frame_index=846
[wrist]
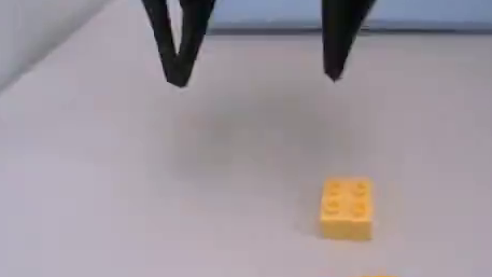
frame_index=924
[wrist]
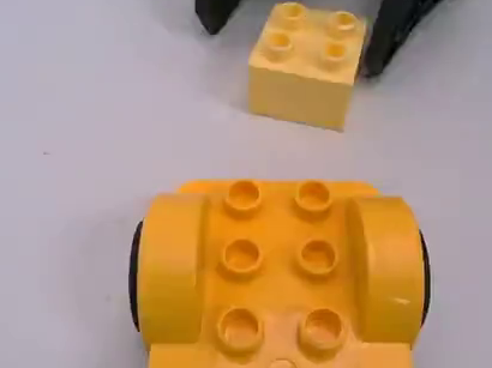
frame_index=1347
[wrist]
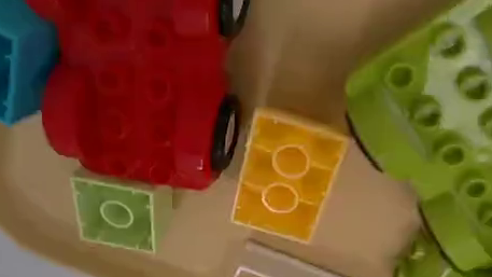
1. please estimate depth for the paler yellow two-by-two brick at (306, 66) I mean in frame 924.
It's 14.2 cm away.
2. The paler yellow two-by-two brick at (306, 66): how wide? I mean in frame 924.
Just about 3.3 cm.
